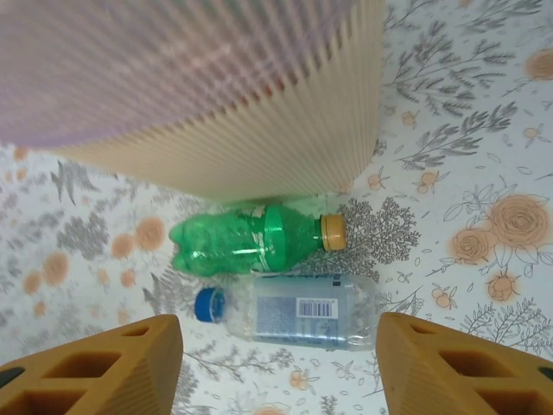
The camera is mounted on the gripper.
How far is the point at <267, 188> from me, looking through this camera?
0.287 m
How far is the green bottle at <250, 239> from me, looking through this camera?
0.287 m
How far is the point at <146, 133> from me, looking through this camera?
0.152 m
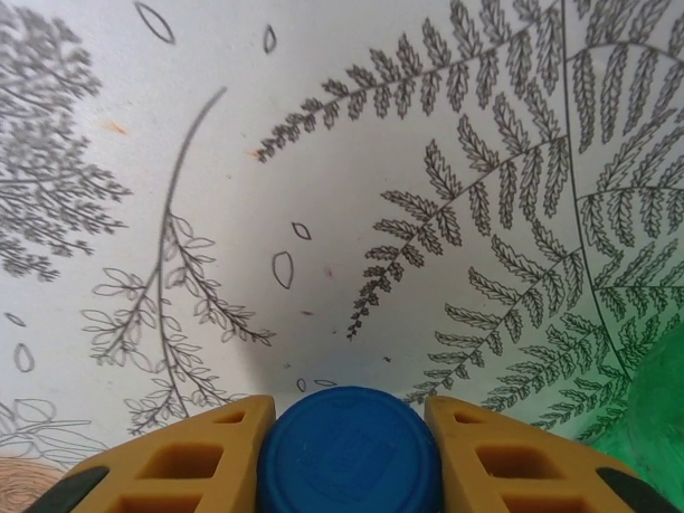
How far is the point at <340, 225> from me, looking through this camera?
0.078 m
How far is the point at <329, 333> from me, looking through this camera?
0.094 m
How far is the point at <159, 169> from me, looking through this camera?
0.070 m
